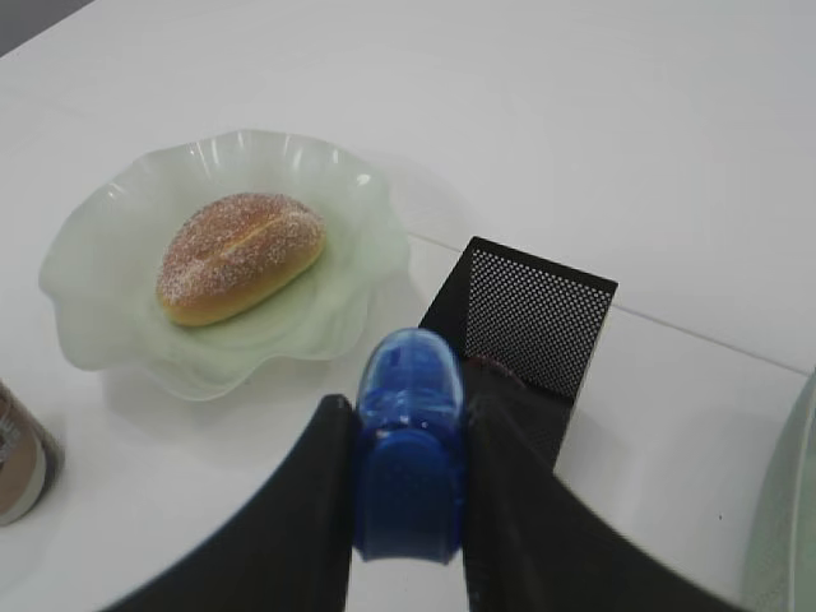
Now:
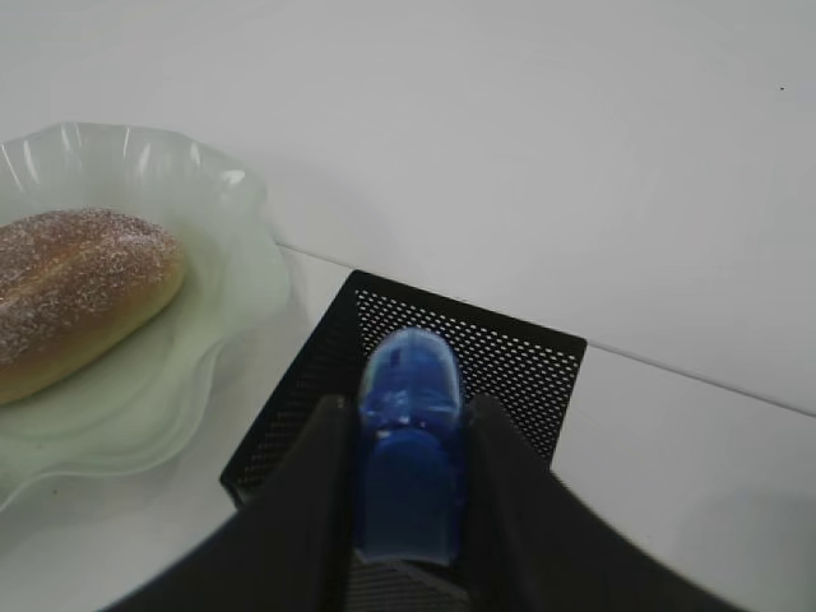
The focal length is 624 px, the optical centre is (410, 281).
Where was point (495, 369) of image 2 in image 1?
[556, 304]
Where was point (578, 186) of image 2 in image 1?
[616, 195]
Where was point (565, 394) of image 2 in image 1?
[601, 318]
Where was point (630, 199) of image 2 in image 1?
[656, 206]
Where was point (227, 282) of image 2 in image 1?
[356, 250]
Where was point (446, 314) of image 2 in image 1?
[530, 265]
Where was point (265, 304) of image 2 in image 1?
[391, 264]
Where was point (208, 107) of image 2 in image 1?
[328, 119]
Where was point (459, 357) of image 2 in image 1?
[534, 297]
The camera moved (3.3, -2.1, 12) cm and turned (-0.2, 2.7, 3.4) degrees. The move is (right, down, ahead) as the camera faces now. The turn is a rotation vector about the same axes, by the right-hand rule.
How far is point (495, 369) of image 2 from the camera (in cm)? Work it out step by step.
Match in image 1: (556, 304)
Lens distortion: small
With the camera's turn undone = (556, 304) rotated by (0.2, -2.7, -3.4) degrees = (526, 294)
Parallax in y = 294 − 369 = -75 px
Pixels from centre = 294 − 281 = 13 px
Depth = (focal length × move down − pixels from centre × move ahead) / parallax = (624 × (-2.1) − 13 × 12) / (-75) = (-1310.4 − 156) / (-75) = -1466.4 / (-75) = 19.6 cm
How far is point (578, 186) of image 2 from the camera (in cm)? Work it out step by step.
Match in image 1: (616, 195)
Lens distortion: small
With the camera's turn undone = (616, 195) rotated by (0.2, -2.7, -3.4) degrees = (579, 183)
Parallax in y = 183 − 186 = -3 px, too small to triangulate
Estimated depth ≈ 37.1 cm
